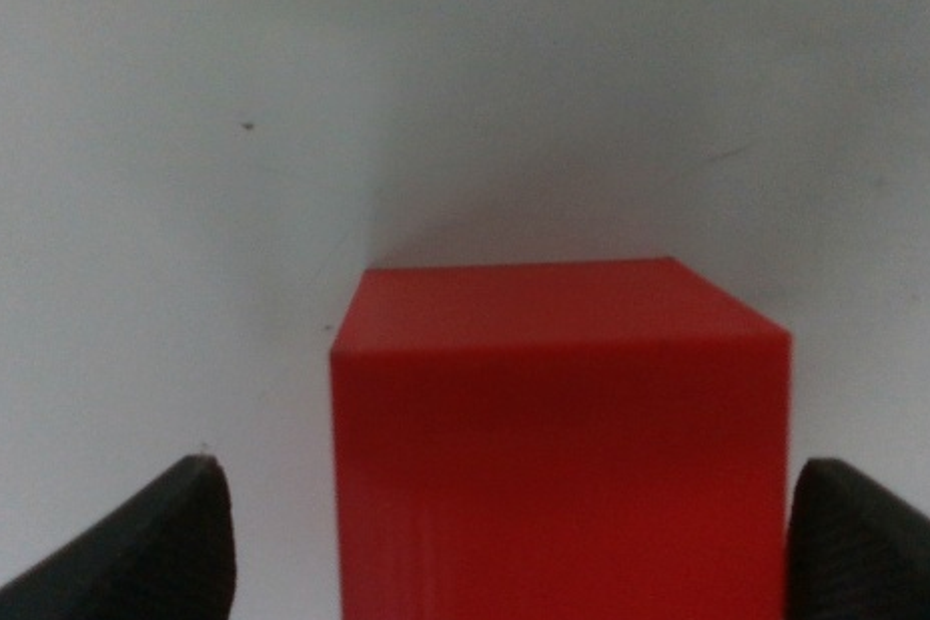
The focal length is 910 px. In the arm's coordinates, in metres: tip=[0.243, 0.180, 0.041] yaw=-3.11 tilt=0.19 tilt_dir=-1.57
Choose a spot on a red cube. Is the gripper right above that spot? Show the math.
Red cube: pixel (562, 458)
Where the gripper would land: (507, 533)
Offset right in the image: about 0.006 m
Offset up in the image: about 0.016 m
Image right, in the arm's axes = (cos(yaw), sin(yaw)) = (cos(-3.11), sin(-3.11)) = (-1.000, -0.032)
Image up, in the arm's axes = (-sin(yaw), cos(yaw)) = (0.032, -1.000)
Move = offset right * image right + offset up * image up = 0.006 * (-1.000, -0.032) + 0.016 * (0.032, -1.000) = (-0.005, -0.016) m
New position = tip + move = (0.243, 0.180) + (-0.005, -0.016) = (0.238, 0.164) m
Length of the move = sqrt((-0.005)^2 + (-0.016)^2) = 0.017 m
Lined up (within 0.02 m)? 0.017 < 0.02, so yes
